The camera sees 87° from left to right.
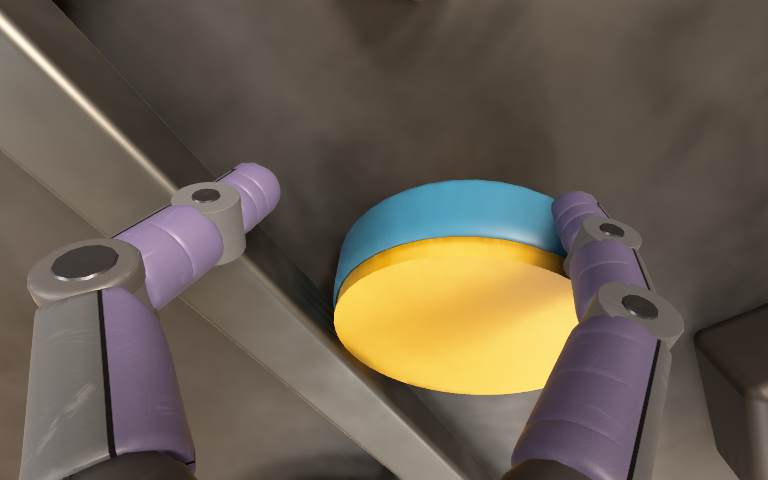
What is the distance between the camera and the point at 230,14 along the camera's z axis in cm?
13.9

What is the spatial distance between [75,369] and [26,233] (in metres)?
0.165

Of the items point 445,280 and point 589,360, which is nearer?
point 589,360

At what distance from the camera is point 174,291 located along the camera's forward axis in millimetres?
94

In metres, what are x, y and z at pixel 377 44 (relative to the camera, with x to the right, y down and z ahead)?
(-0.002, -0.071, 0.147)

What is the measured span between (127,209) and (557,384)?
13.3 centimetres

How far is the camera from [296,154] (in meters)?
0.168

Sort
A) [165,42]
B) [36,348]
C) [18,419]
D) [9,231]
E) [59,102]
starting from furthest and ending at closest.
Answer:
1. [18,419]
2. [9,231]
3. [165,42]
4. [59,102]
5. [36,348]

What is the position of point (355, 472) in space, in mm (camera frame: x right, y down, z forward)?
(-22, 178, 309)

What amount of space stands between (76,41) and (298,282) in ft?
0.354

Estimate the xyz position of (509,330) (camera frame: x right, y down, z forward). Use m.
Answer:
(0.045, 0.033, 0.145)

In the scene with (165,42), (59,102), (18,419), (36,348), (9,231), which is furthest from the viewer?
(18,419)

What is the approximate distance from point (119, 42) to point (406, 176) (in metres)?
0.116

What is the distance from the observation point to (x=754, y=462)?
248 millimetres

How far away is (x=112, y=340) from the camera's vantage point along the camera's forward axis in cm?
6.6

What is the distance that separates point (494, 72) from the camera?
0.155m

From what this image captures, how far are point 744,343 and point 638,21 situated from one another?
7.38 inches

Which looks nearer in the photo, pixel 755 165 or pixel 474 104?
pixel 474 104

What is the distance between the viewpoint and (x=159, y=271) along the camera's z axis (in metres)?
0.089

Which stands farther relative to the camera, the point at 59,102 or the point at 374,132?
the point at 374,132

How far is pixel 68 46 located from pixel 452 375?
7.07 inches

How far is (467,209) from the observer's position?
133 millimetres

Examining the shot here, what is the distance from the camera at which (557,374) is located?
7.6 cm
